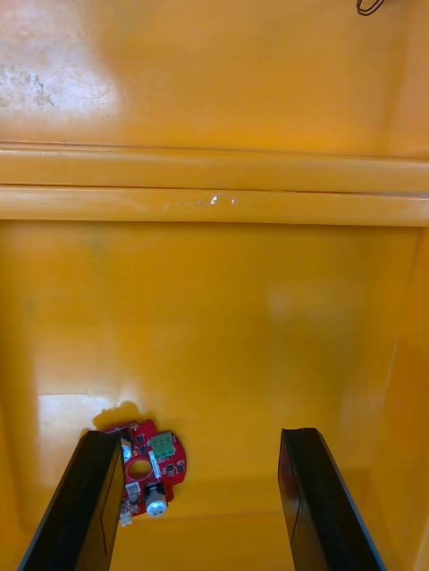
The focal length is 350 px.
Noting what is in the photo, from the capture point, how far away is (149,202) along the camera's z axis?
0.527 ft

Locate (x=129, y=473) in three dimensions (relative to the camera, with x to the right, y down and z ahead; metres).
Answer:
(-0.061, 0.156, 0.276)

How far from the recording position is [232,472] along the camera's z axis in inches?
11.56

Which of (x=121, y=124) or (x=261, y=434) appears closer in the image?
(x=121, y=124)

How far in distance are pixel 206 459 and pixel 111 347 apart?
126 mm

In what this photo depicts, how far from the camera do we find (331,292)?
25.2 cm

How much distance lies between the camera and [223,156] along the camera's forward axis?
6.38 inches

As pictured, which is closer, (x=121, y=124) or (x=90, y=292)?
(x=121, y=124)

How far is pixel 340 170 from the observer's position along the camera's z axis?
16.4 cm

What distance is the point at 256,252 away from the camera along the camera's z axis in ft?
0.78

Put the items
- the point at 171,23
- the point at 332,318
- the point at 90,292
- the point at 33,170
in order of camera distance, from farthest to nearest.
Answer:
the point at 332,318 > the point at 90,292 > the point at 171,23 > the point at 33,170

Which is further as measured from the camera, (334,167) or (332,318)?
(332,318)

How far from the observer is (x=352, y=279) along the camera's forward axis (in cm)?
25.1

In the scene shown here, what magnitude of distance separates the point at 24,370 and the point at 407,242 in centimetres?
28.7

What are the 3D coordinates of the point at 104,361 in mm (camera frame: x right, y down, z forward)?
(-73, 61, 252)

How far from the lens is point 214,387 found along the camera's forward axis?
0.27 m

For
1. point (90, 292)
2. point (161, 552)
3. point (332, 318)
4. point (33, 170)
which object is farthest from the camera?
point (161, 552)

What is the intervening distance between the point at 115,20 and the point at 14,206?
0.12 m

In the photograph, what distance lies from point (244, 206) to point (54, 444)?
9.31 inches

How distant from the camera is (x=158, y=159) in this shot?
15.6cm

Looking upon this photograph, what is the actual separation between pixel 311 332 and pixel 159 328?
112 millimetres

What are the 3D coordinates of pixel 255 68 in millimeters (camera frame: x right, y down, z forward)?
(29, -123, 205)
